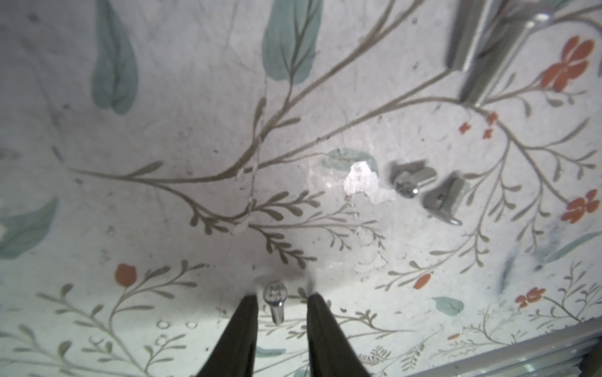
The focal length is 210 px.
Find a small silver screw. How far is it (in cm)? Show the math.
Position in the image: (408, 182)
Edges: (398, 192), (429, 167)
Size in pixels = sqrt((429 - 398)^2 + (192 - 167)^2) = 40 px
True size: about 1.4 cm
Distance = focal length * true size / size in pixels = 210 * 1.4 / 40 = 7.3 cm
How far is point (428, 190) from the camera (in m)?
0.08
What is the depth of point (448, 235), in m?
0.09
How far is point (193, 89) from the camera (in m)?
0.06
